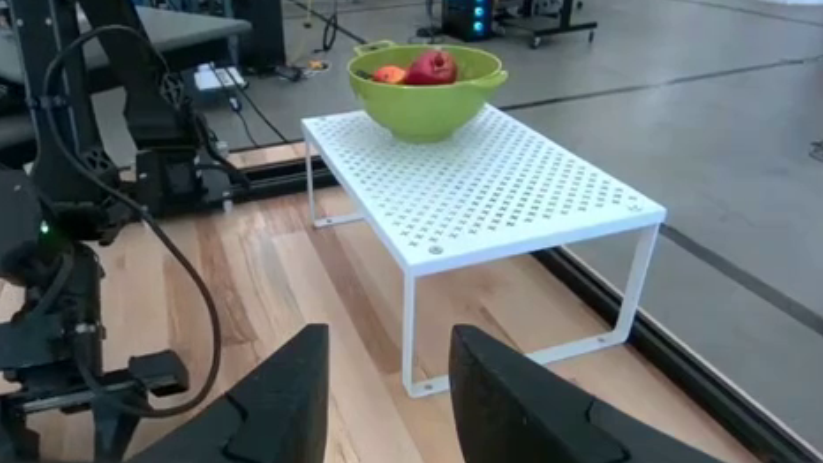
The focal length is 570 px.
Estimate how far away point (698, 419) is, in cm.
44.3
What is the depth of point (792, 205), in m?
2.544
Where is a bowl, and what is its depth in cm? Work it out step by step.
Location: (419, 112)
Endpoints: (354, 88), (488, 97)
Size in pixels = √((488 - 354)² + (97 - 88)²) = 134 px
Actual size ≈ 12.5 cm
Distance = focal length × actual size / size in pixels = 570 × 12.5 / 134 = 53.2 cm
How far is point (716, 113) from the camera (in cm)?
348.6
